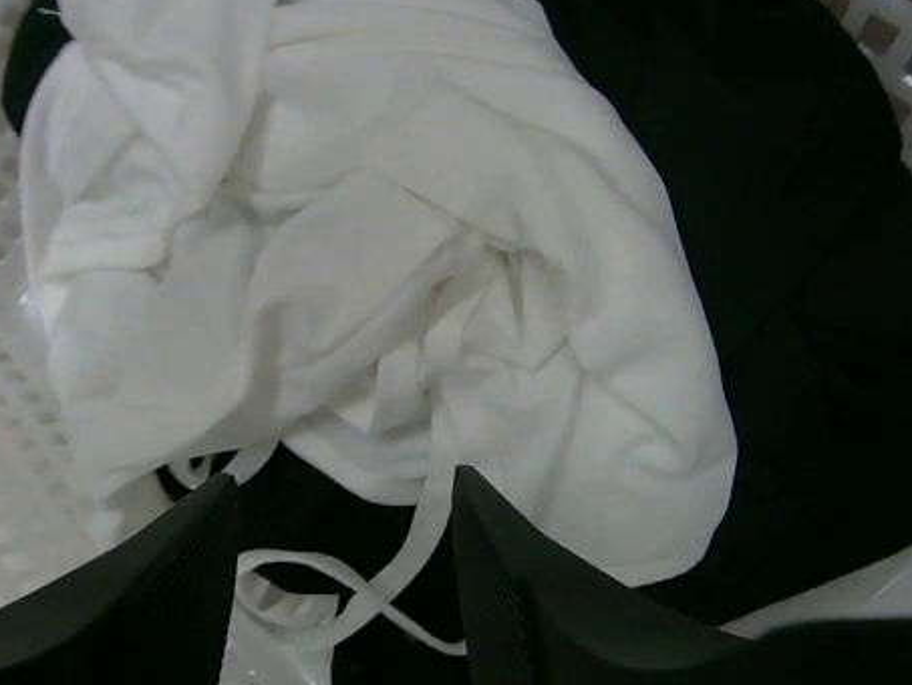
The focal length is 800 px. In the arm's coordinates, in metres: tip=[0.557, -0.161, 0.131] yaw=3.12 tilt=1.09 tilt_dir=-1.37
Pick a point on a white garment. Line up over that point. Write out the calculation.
White garment: pixel (341, 218)
Spot straight below the gripper: (428, 495)
Offset right in the picture ≈ -0.008 m
Offset up in the picture ≈ 0.061 m
Picture right, in the arm's axes = (cos(yaw), sin(yaw)) = (cos(3.12), sin(3.12)) = (-1.000, 0.022)
Picture up, in the arm's axes = (-sin(yaw), cos(yaw)) = (-0.022, -1.000)
Move = offset right × picture right + offset up × picture up = -0.008 × (-1.000, 0.022) + 0.061 × (-0.022, -1.000) = (0.007, -0.061) m
Target = tip + move = (0.557, -0.161) + (0.007, -0.061) = (0.564, -0.222) m
Length of the move = √(0.007² + (-0.061)²) = 0.061 m
Lined up to begin with (within 0.02 m)? 0.061 ≥ 0.02, so no
